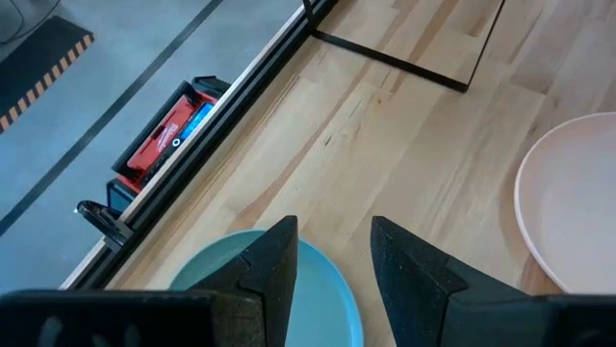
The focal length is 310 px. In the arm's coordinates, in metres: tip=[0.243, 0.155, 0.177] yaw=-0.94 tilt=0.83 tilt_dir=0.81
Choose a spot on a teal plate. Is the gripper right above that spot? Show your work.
Teal plate: pixel (323, 321)
Where the gripper would land: (364, 290)
Error right in the image ≈ -0.036 m
Error up in the image ≈ -0.024 m
Image right, in the arm's axes = (cos(yaw), sin(yaw)) = (cos(-0.94), sin(-0.94)) = (0.590, -0.808)
Image up, in the arm's axes = (-sin(yaw), cos(yaw)) = (0.808, 0.590)
Move = error right * image right + error up * image up = -0.036 * (0.590, -0.808) + (-0.024) * (0.808, 0.590) = (-0.041, 0.015) m
New position = tip + move = (0.243, 0.155) + (-0.041, 0.015) = (0.202, 0.170) m
Distance to move = sqrt((-0.041)^2 + 0.015^2) = 0.044 m
Lined up (within 0.02 m)? 0.044 >= 0.02, so no
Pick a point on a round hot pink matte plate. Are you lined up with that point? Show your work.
Round hot pink matte plate: pixel (565, 181)
Where the gripper would land: (364, 290)
Error right in the image ≈ 0.188 m
Error up in the image ≈ 0.087 m
Image right, in the arm's axes = (cos(yaw), sin(yaw)) = (cos(-0.94), sin(-0.94)) = (0.590, -0.808)
Image up, in the arm's axes = (-sin(yaw), cos(yaw)) = (0.808, 0.590)
Move = error right * image right + error up * image up = 0.188 * (0.590, -0.808) + 0.087 * (0.808, 0.590) = (0.181, -0.101) m
New position = tip + move = (0.243, 0.155) + (0.181, -0.101) = (0.424, 0.054) m
Distance to move = sqrt(0.181^2 + (-0.101)^2) = 0.207 m
Lined up (within 0.02 m)? 0.207 >= 0.02, so no
